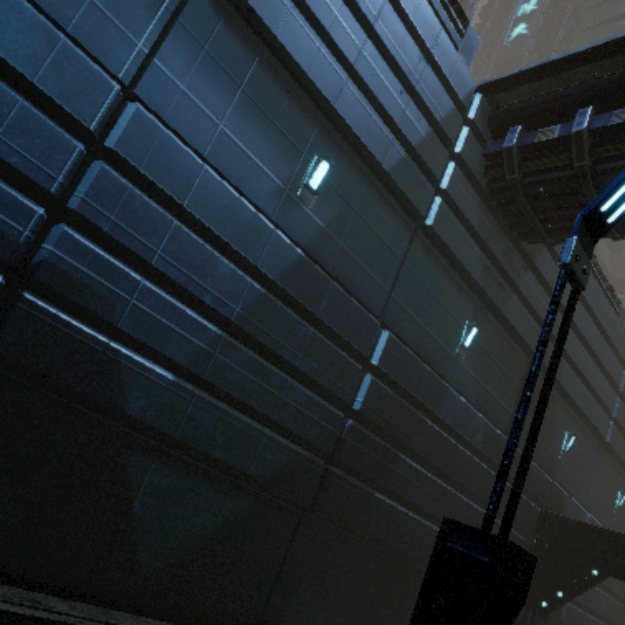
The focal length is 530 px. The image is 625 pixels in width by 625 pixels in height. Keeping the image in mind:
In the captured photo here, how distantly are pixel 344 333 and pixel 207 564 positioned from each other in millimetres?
4429

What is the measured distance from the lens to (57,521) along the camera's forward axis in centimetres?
617

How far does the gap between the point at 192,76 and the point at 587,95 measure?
25.8 ft

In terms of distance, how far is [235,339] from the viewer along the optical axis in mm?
8073

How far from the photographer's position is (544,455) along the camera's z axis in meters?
15.7

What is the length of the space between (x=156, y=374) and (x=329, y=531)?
190 inches

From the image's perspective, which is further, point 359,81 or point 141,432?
point 359,81

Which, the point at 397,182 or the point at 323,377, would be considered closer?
the point at 323,377

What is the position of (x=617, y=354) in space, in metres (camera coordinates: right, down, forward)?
(10.04, 1.50, 18.90)

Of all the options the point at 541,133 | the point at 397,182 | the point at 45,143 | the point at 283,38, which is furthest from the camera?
the point at 541,133

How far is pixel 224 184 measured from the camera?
7.64 meters

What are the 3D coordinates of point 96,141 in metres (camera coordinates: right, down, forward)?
(-2.84, -2.21, 6.74)

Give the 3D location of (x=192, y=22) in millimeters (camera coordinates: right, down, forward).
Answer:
(-1721, -4037, 7497)

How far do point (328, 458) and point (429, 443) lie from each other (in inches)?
111

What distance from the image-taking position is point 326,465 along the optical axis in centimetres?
951

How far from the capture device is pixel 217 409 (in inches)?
299

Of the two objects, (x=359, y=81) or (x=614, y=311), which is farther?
(x=614, y=311)

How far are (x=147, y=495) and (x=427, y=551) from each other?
6.93 metres

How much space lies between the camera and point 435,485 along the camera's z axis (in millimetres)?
11568

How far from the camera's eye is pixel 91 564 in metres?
6.48

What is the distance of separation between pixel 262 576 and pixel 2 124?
296 inches

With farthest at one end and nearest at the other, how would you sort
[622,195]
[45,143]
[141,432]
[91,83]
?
[141,432] > [91,83] > [45,143] > [622,195]

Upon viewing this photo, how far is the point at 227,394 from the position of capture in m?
7.75
